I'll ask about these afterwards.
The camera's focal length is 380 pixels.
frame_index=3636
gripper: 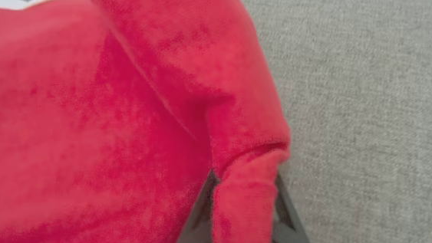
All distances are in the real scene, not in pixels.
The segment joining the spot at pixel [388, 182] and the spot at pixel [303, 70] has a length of 6 centimetres.
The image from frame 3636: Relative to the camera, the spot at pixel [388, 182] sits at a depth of 12 centimetres.
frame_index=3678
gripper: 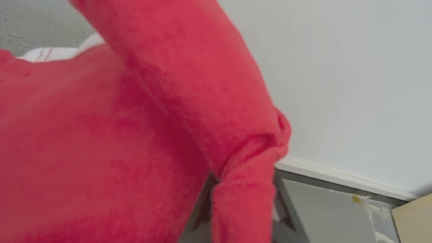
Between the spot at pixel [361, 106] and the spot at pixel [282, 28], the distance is 19 centimetres.
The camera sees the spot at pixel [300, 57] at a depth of 48 centimetres.
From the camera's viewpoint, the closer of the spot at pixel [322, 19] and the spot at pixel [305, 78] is the spot at pixel [322, 19].
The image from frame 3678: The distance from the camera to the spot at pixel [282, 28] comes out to 44 centimetres.
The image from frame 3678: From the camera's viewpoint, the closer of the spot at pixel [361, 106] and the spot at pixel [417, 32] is the spot at pixel [417, 32].
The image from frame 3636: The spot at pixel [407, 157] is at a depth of 12 centimetres.
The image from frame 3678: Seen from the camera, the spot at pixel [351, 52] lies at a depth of 47 centimetres.
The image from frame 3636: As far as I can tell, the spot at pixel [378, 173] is 12 centimetres from the camera.
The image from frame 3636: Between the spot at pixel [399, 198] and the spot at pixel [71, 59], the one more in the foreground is the spot at pixel [399, 198].
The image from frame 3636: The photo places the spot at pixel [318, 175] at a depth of 12 centimetres.
